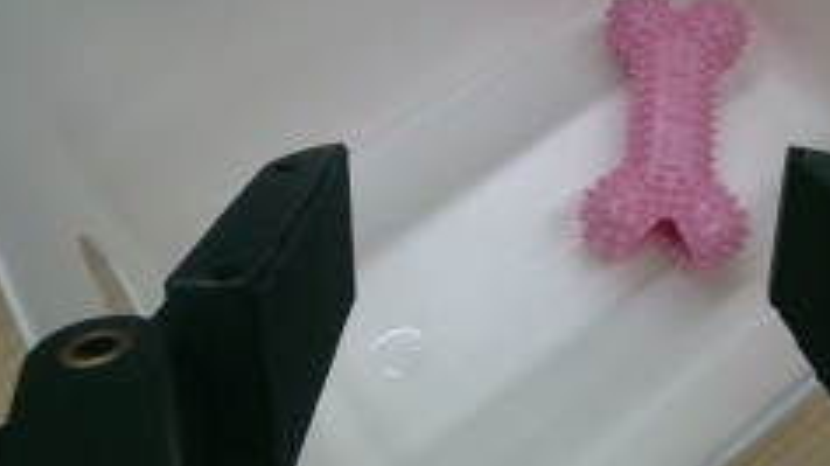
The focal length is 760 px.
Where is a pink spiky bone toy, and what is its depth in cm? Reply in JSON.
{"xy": [667, 134], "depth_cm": 27.4}
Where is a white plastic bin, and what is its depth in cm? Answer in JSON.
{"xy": [47, 1], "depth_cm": 18.4}
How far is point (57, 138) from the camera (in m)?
0.200
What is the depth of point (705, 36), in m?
0.295
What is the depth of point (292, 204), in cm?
8.3
